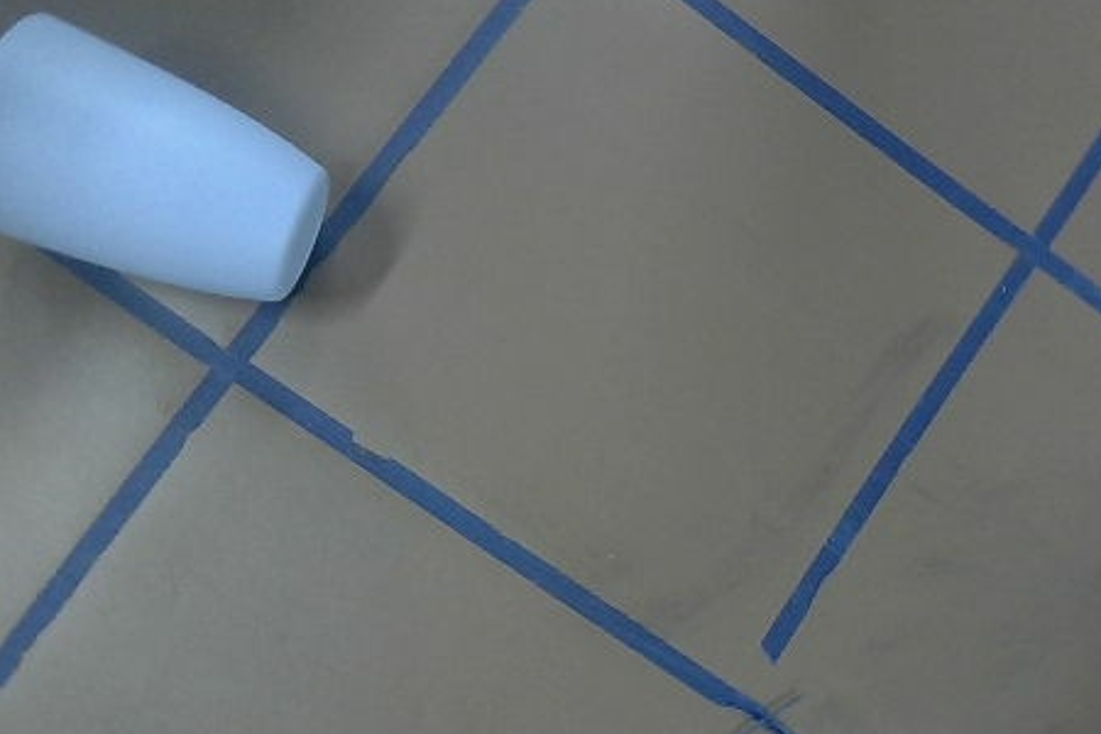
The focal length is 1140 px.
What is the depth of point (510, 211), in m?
0.468
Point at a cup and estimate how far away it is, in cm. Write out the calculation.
Pixel: (91, 155)
Endpoints: (108, 265), (170, 77)
Apparent span = √((170 - 108)² + (265 - 77)²) = 198 px
Actual span ≈ 6.9 cm
Depth = focal length × actual span / apparent span = 1140 × 6.9 / 198 = 39.7 cm
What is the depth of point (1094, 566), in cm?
50.2
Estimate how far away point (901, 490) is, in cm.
49.0
